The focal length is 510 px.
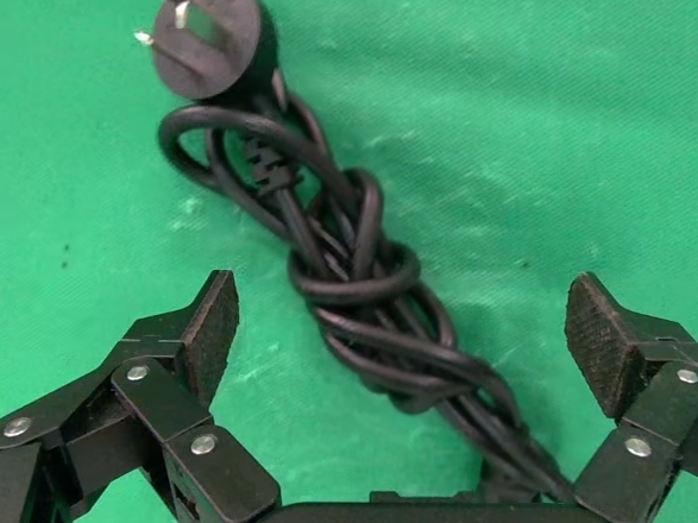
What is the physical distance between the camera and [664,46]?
1.043 feet

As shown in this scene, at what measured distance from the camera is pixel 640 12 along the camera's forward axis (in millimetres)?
314

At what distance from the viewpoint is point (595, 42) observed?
12.63 inches

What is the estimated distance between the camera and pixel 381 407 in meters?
0.38

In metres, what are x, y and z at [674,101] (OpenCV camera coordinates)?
(0.210, -0.103, 0.325)

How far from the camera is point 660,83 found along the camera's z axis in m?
0.32

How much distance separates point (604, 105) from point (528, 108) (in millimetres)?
48

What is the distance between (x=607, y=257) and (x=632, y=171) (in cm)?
6.0

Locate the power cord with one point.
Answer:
[353, 269]

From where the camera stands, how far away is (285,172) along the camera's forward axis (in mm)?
282

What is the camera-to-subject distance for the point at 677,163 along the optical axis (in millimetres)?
336

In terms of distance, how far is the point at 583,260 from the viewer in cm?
35.6

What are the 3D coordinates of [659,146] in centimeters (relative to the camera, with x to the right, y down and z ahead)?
(20.6, -7.6, 33.4)
